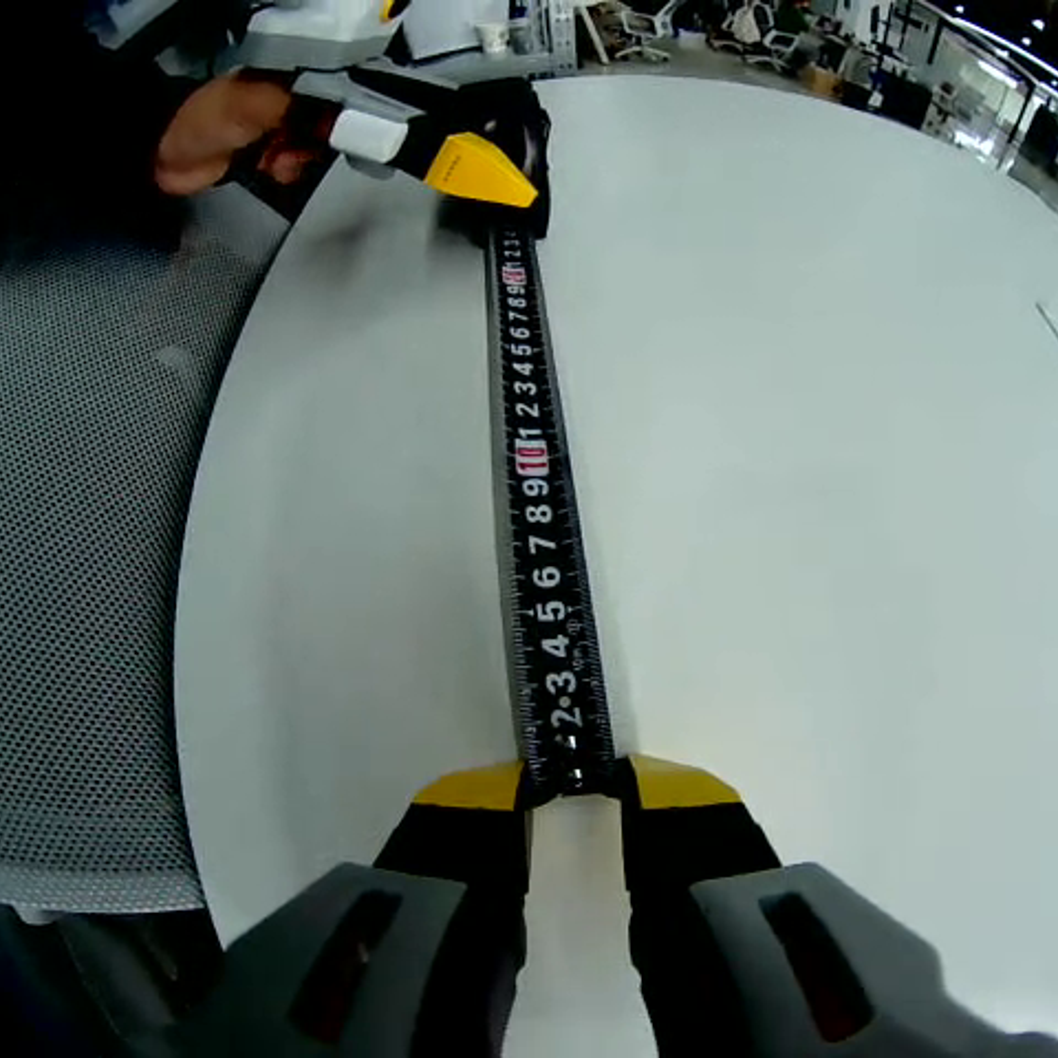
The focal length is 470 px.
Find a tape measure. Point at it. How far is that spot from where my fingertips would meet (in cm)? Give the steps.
Where the fingertips would meet: pixel (579, 755), depth ≈ 12.5 cm
Tape measure: pixel (554, 644), depth ≈ 12.0 cm
Forward = object depth - fingertip depth = 12.0 - 12.5 = -0.5 cm
Right of the fingertips ≈ -0.7 cm
Down from the fingertips ≈ -3.5 cm
Total distance = √(forward² + right² + down²) = √((-0.5)² + (-0.7)² + (-3.5)²) = 3.6 cm
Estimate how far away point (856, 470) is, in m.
0.151
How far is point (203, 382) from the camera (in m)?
0.211
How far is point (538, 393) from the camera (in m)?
0.153
